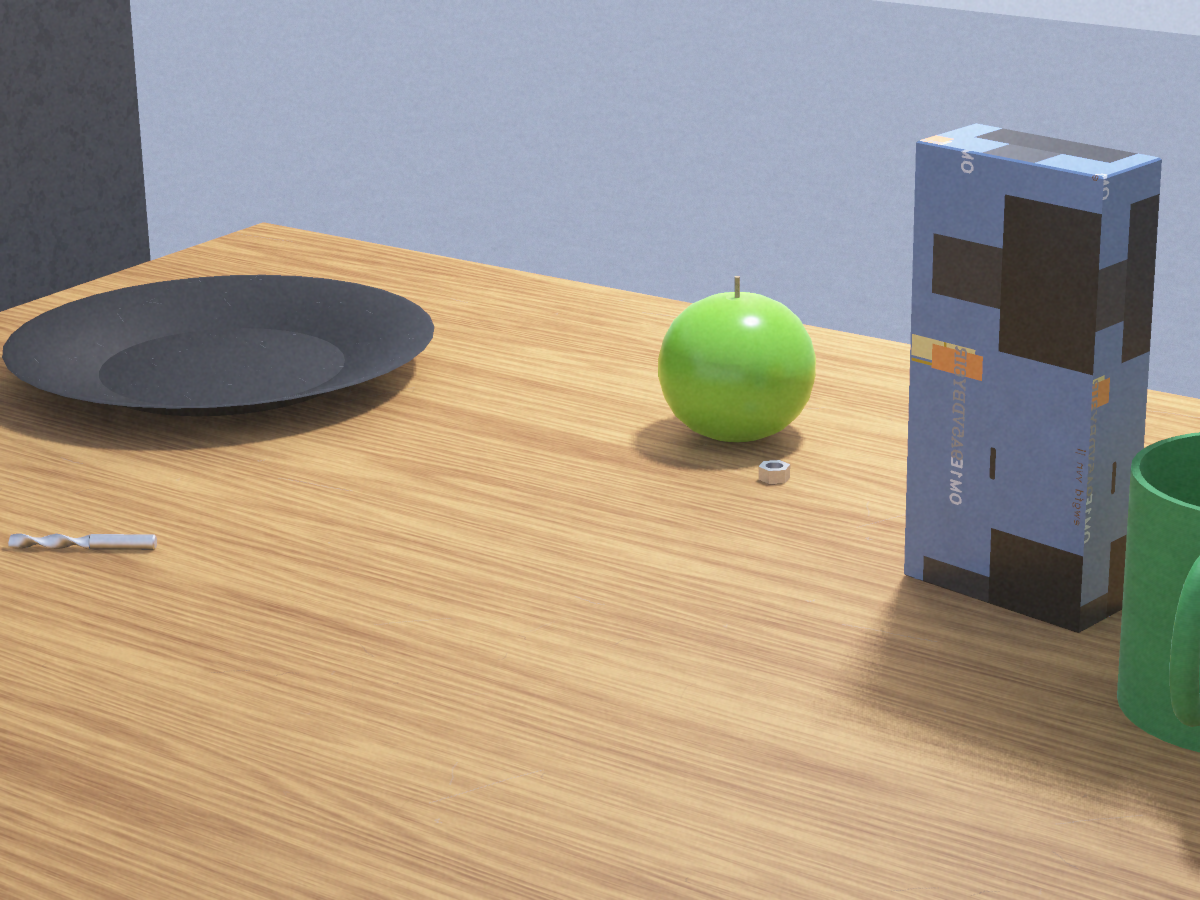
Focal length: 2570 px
viewer distance to pixel column 945, row 524: 1051 mm
estimated depth of the nut seen at column 774, row 472: 1173 mm
camera distance difference the plate seen at column 218, row 343 vs pixel column 77, row 611: 315 mm
straight-line distance pixel column 197, row 360 to the box seen at column 1028, row 368: 509 mm
the box seen at column 1028, row 368 depth value: 1000 mm
